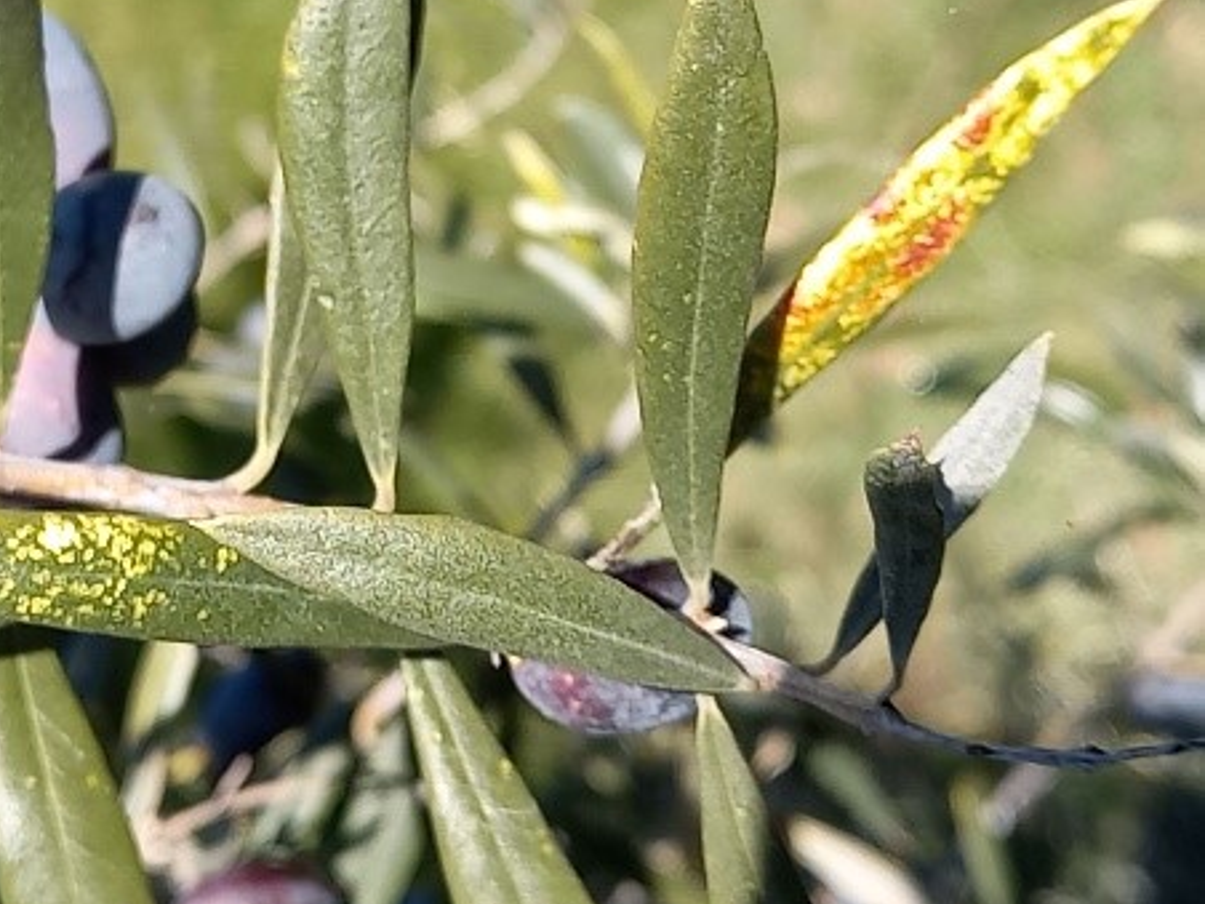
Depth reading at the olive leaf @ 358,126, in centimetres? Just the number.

22.5

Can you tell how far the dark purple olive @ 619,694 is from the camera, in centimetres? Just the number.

23.1

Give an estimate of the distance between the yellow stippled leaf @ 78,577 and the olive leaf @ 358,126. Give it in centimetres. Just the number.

4.4

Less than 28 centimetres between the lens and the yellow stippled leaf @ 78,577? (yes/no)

yes

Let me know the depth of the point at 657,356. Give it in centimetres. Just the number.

22.0

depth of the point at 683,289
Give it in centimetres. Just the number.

21.7

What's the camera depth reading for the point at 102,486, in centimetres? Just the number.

23.3

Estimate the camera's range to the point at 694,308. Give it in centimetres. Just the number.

21.8

